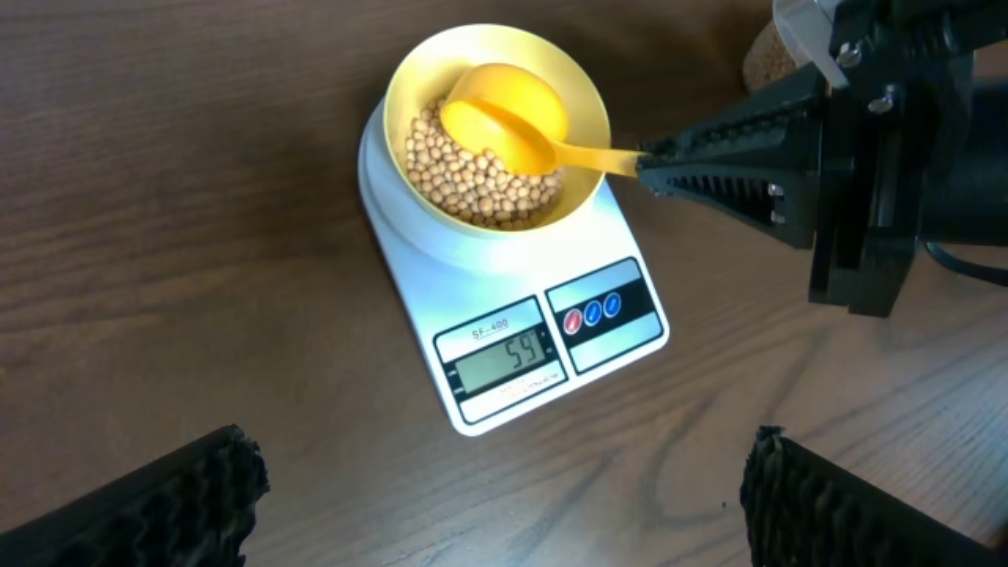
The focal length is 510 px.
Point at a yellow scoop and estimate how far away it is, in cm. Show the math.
Position in the image: (501, 112)
Edges: (454, 88), (625, 176)
Size in the image = √((625 - 454)² + (176 - 88)²) = 192 px
True size ≈ 9.2 cm
Distance from the camera = focal length · true size / size in the image = 510 · 9.2 / 192 = 24.4 cm
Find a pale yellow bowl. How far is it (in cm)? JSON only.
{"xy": [466, 46], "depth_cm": 27.8}
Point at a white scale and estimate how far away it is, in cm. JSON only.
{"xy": [537, 314], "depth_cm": 30.7}
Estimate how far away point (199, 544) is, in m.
0.078
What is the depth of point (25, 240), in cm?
27.4
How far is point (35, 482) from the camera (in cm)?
25.0
